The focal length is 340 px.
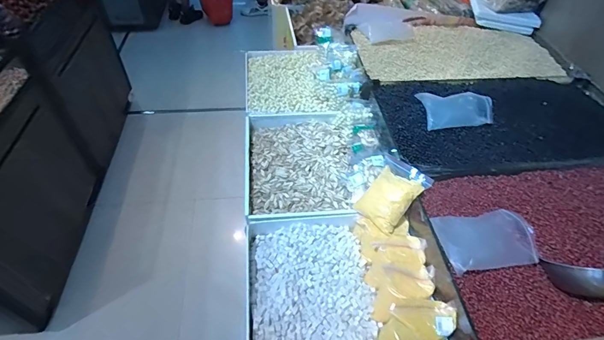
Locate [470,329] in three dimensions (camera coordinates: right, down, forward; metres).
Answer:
(0.315, 0.299, 0.641)

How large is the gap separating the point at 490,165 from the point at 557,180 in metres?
0.163

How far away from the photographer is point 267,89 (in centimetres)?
122.4

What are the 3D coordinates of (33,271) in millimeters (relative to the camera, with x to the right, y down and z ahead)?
(-963, 362, 1224)

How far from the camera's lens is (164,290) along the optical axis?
1.618m

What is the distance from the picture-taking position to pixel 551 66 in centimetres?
123.4

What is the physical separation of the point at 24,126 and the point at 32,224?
37.4 centimetres

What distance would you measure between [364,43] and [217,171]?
109.0 cm

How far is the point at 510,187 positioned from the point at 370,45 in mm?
691

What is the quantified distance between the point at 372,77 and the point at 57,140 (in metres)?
1.311

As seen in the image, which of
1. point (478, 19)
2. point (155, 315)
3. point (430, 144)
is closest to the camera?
point (430, 144)

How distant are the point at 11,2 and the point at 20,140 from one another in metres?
0.636

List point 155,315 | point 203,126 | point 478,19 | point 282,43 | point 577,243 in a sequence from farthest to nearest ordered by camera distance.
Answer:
point 203,126, point 282,43, point 155,315, point 478,19, point 577,243

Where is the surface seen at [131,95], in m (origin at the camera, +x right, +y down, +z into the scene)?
(-1.126, -0.492, 2.252)

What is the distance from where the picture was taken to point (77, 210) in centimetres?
164.4

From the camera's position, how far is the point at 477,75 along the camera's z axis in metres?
1.169

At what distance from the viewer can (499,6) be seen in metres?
1.317

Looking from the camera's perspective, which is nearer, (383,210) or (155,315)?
(383,210)

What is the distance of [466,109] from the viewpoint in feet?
3.128

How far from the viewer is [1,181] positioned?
3.825 feet

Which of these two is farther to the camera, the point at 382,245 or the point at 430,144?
the point at 430,144

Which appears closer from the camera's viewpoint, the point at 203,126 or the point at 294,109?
the point at 294,109

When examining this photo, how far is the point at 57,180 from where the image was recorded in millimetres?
1491
